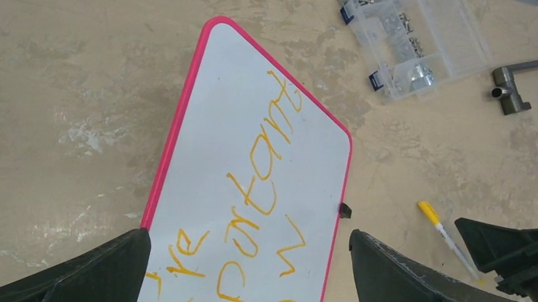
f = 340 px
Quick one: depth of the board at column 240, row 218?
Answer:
31.3 centimeters.
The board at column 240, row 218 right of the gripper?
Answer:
No.
